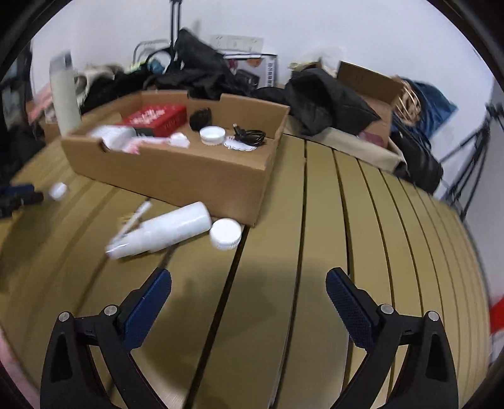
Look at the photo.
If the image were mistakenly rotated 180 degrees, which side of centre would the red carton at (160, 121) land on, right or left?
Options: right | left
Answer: right
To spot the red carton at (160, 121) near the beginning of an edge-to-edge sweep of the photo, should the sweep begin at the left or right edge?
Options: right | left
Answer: left
